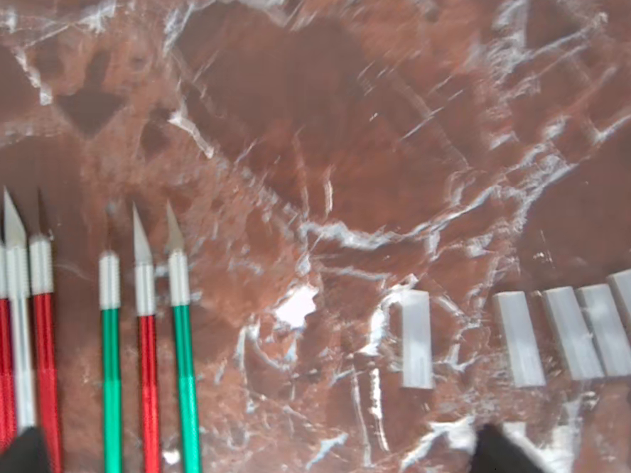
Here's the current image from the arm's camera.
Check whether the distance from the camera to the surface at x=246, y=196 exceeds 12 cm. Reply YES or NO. YES
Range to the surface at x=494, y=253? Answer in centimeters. 25.8 cm
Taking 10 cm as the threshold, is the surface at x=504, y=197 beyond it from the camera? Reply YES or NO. YES
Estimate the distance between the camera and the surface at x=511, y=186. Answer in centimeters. 26.7 cm
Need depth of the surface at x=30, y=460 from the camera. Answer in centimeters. 8.8 cm
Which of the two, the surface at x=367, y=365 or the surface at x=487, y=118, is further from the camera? the surface at x=487, y=118
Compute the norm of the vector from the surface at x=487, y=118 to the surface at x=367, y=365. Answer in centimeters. 14.1 cm
